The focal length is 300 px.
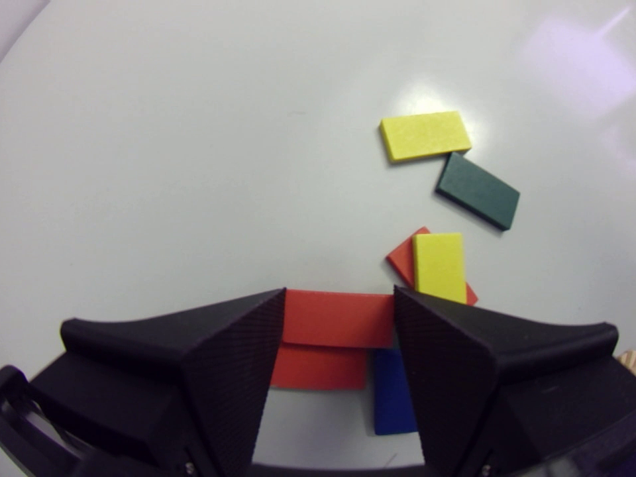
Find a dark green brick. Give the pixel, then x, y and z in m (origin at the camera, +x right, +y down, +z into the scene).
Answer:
(477, 199), at (0.072, -0.017, 0.122)

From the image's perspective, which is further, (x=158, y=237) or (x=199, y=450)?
(x=158, y=237)

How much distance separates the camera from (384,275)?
0.123 m

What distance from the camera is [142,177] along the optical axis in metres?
0.130

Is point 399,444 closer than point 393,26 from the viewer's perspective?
Yes

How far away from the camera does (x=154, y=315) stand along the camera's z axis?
0.123 m

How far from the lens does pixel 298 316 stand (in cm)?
13.9

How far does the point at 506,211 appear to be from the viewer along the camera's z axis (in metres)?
0.121

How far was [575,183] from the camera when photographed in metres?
0.128

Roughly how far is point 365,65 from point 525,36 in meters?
0.138

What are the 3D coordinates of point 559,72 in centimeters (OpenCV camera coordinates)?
(17.2, -11.6, 13.8)

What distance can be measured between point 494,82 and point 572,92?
0.253 feet

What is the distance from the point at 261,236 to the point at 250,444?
85mm

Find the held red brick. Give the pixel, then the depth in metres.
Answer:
(336, 321), 0.137 metres

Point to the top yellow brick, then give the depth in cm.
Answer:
(438,264), 11.3 cm

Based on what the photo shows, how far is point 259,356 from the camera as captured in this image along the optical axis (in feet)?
0.333

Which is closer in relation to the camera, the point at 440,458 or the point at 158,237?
the point at 440,458

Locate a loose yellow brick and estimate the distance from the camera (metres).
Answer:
(424,134), 0.126 metres

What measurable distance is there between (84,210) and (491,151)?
22.0 cm

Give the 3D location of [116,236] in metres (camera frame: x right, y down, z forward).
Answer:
(-0.101, 0.001, 0.127)

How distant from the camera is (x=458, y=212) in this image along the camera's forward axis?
126 millimetres
